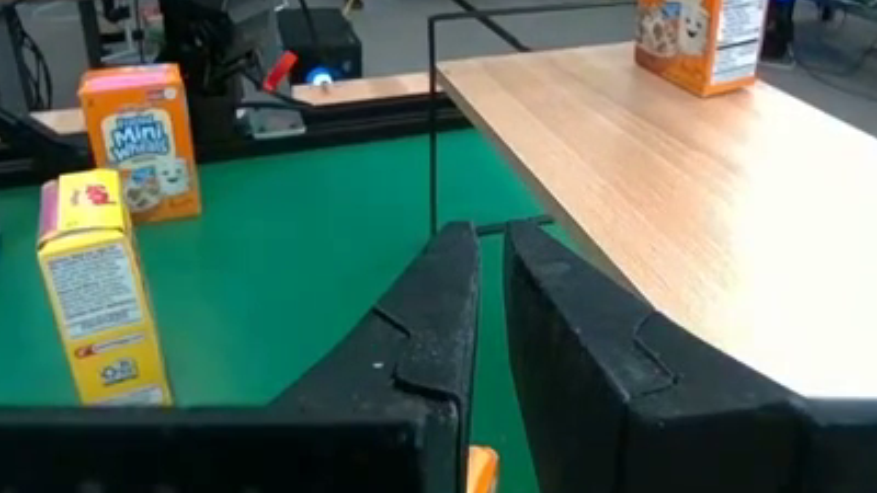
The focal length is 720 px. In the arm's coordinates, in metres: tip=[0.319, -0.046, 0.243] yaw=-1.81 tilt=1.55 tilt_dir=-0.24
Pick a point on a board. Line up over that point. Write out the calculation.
Board: pixel (812, 209)
Going straight down, the gripper lands: below the image
Gap right in the image ≈ 0.157 m
Gap up in the image ≈ 0.192 m
Image right, in the arm's axes = (cos(yaw), sin(yaw)) = (cos(-1.81), sin(-1.81)) = (-0.237, -0.972)
Image up, in the arm's axes = (-sin(yaw), cos(yaw)) = (0.972, -0.237)
Move = gap right * image right + gap up * image up = 0.157 * (-0.237, -0.972) + 0.192 * (0.972, -0.237) = (0.149, -0.198) m
New position = tip + move = (0.319, -0.046) + (0.149, -0.198) = (0.468, -0.244) m
Distance to move = sqrt(0.149^2 + (-0.198)^2) = 0.248 m
Lined up before moving (within 0.02 m)? 0.248 >= 0.02, so no
